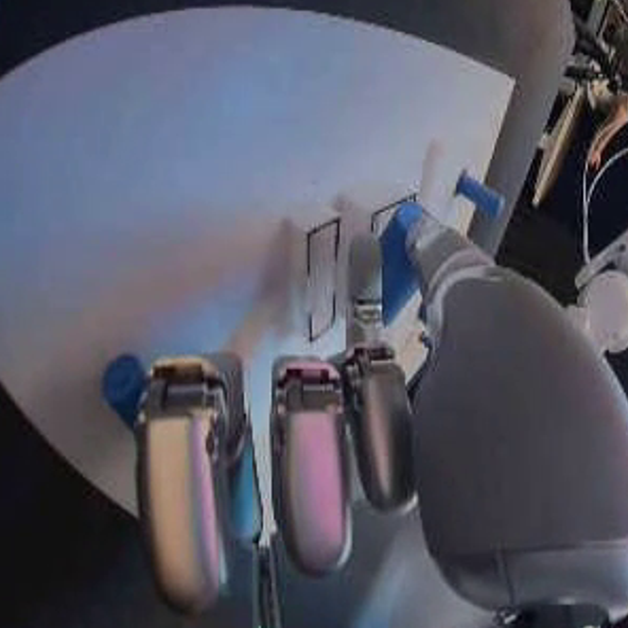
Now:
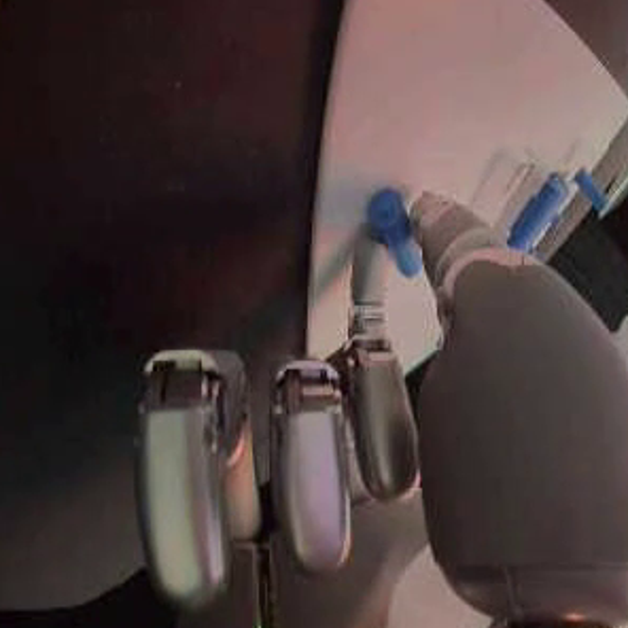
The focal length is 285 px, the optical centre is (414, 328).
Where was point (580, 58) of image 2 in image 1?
[362, 44]
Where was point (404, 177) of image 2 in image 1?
[131, 347]
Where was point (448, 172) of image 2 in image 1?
[202, 301]
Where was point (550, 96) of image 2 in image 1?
[332, 118]
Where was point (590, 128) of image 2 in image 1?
[450, 124]
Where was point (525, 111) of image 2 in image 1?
[290, 160]
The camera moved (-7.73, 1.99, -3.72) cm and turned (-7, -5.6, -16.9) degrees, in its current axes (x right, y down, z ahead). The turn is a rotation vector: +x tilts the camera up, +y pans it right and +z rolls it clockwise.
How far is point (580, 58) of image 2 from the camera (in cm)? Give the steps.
Match in image 1: (362, 44)
Lens distortion: too large to triangulate
Estimated depth ≈ 11.8 cm
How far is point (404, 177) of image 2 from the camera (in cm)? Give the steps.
Match in image 1: (131, 347)
Lens distortion: too large to triangulate
Estimated depth ≈ 11.0 cm
